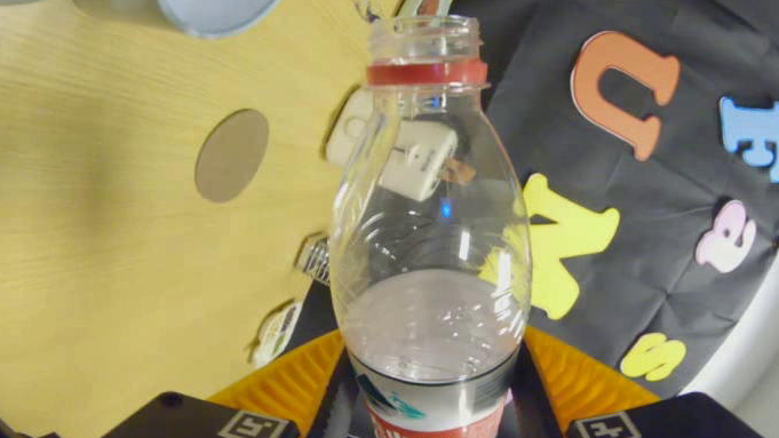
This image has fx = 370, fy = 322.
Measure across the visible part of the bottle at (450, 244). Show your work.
True span ≈ 5.6 cm
Opposite edges: (329, 248), (528, 243)
Span in the image = √((528 - 329)² + (248 - 243)²) = 199 px
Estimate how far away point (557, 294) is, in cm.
87.5
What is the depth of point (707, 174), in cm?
87.6
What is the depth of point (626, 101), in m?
0.857
